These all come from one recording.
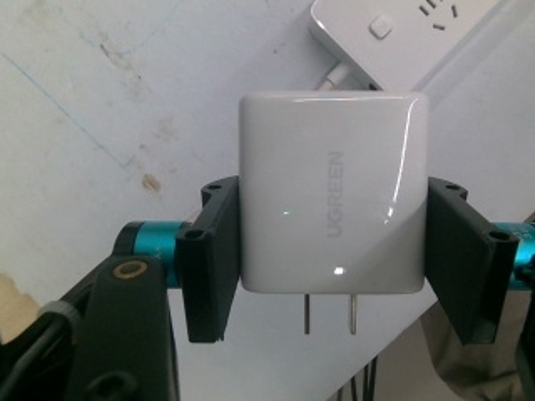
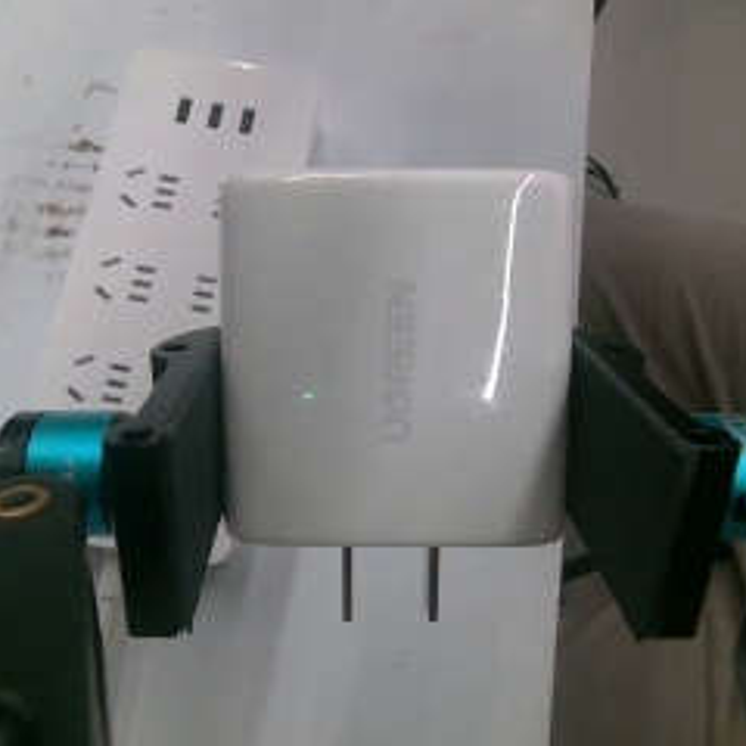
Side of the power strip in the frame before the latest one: right.
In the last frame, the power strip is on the left.
